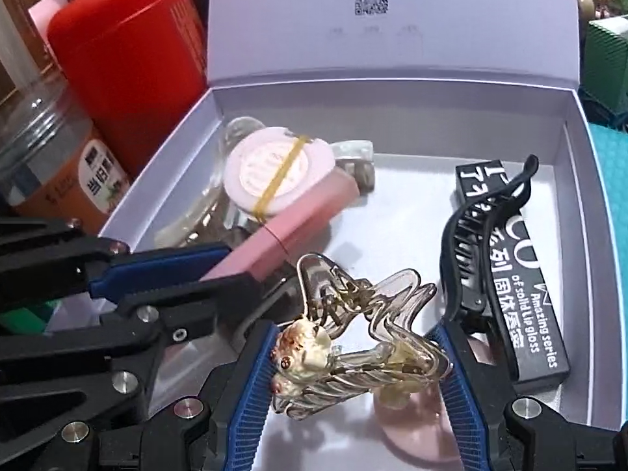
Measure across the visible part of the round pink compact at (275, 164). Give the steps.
True span ≈ 4.7 cm
Edge pixels: (231, 200), (309, 138)
Span in the image = √((309 - 231)² + (200 - 138)²) = 100 px
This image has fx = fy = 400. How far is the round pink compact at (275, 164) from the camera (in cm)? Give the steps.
Distance = focal length · true span / span in the image = 400 · 4.7 / 100 = 18.8 cm
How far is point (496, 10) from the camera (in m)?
0.174
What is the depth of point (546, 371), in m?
0.129
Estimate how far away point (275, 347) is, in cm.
10.4
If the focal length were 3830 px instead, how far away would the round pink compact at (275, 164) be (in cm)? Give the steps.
Distance = focal length · true span / span in the image = 3830 · 4.7 / 100 = 180.0 cm
